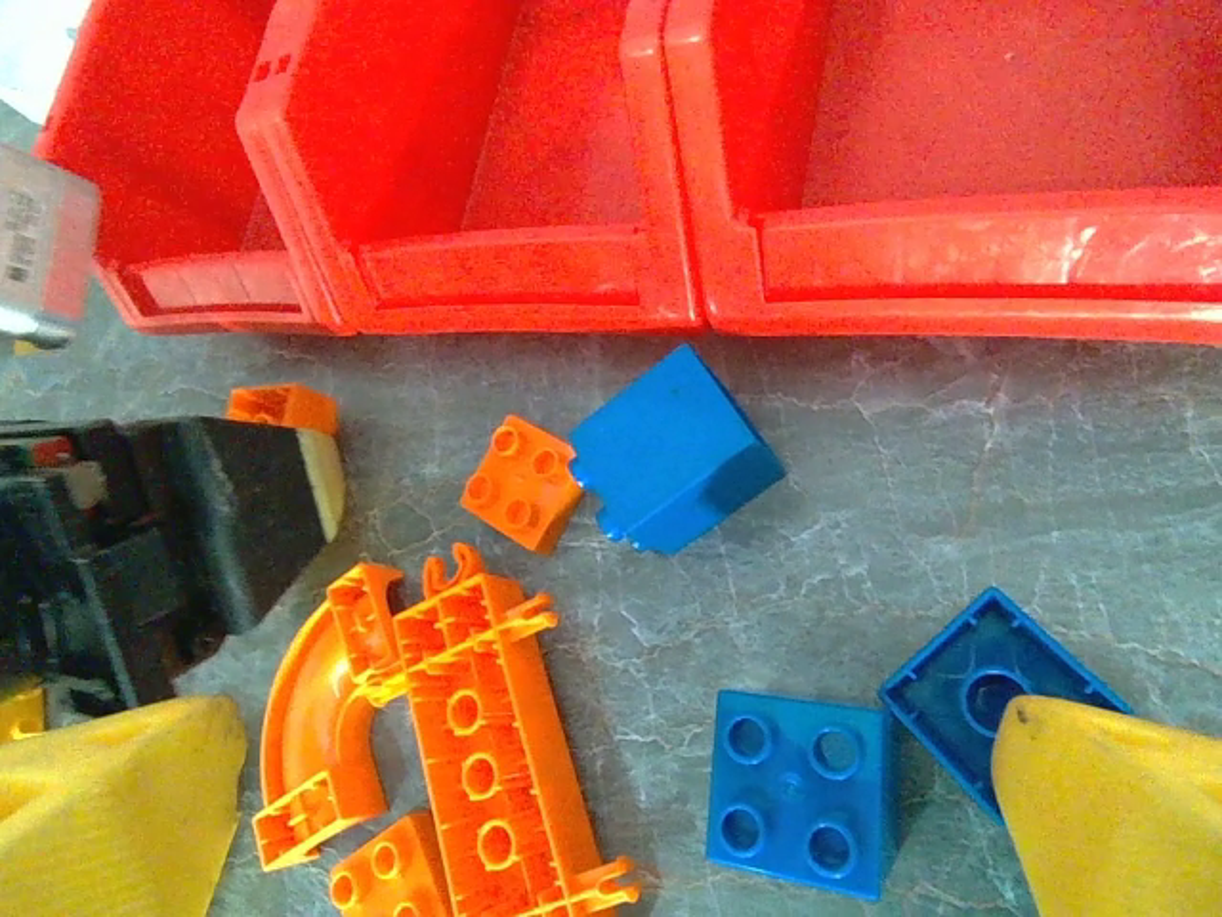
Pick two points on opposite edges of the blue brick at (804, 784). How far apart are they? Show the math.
Real size ≈ 3.1 cm
Opposite edges: (793, 880), (815, 703)
Size in the image = √((815 - 793)² + (880 - 703)²) = 178 px
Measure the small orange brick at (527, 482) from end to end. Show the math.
Real size ≈ 3.1 cm
Opposite edges: (501, 531), (553, 436)
Size in the image = √((553 - 501)² + (531 - 436)²) = 108 px
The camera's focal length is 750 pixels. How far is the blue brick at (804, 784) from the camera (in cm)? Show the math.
Depth = focal length · real size / size in the image = 750 · 3.1 / 178 = 13.1 cm
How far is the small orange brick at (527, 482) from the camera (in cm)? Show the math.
Depth = focal length · real size / size in the image = 750 · 3.1 / 108 = 21.5 cm
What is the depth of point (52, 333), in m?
0.173
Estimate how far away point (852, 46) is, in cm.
21.8
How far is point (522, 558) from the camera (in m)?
0.222
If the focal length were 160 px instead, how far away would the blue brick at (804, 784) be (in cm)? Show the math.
Depth = focal length · real size / size in the image = 160 · 3.1 / 178 = 2.8 cm
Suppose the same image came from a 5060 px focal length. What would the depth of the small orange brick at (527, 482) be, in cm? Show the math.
Depth = focal length · real size / size in the image = 5060 · 3.1 / 108 = 145.2 cm
